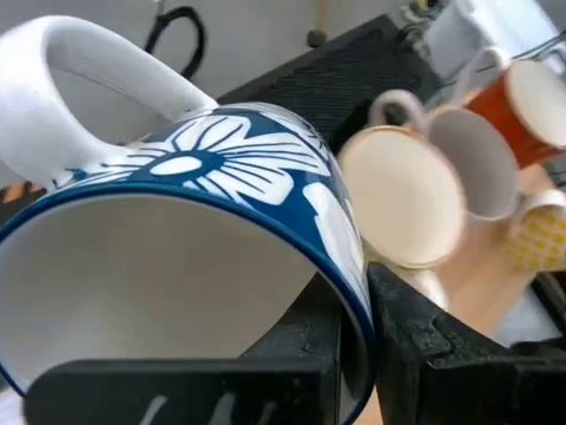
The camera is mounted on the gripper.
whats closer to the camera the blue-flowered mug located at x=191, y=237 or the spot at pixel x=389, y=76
The blue-flowered mug located at x=191, y=237, I think.

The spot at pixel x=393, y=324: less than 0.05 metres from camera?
no

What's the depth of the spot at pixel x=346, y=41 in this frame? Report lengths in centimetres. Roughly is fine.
91 centimetres, roughly.

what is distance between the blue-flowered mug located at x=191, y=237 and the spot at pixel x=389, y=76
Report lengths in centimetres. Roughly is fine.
Looks like 90 centimetres.

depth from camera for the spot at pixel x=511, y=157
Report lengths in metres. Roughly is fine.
The camera is 0.31 metres from the spot at pixel x=511, y=157.

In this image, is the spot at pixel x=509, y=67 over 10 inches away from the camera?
yes

